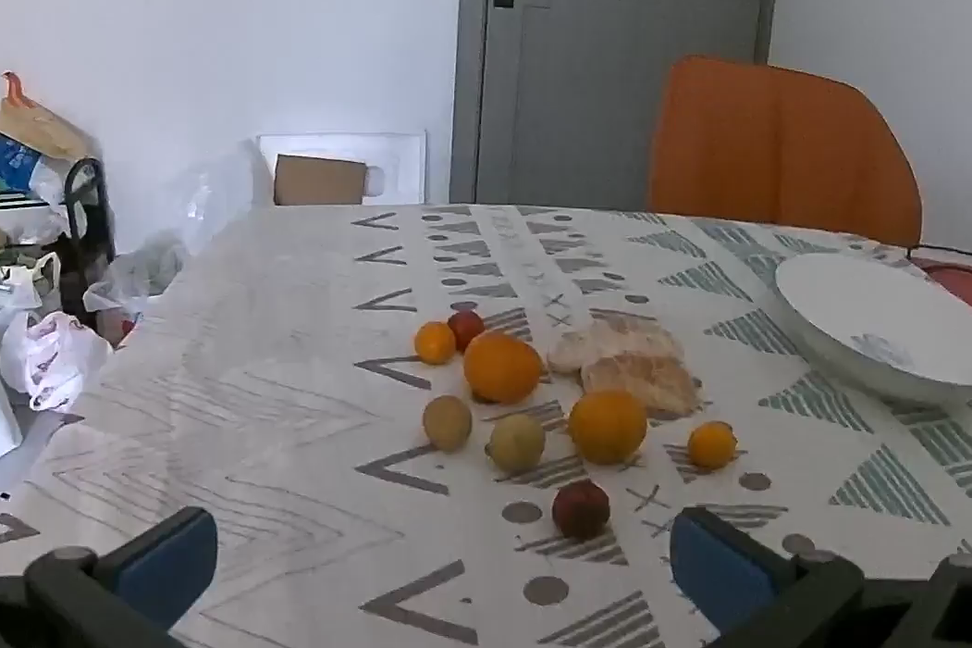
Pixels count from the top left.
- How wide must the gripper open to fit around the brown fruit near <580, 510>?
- 2.6 centimetres
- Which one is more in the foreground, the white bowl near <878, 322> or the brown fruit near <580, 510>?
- the brown fruit
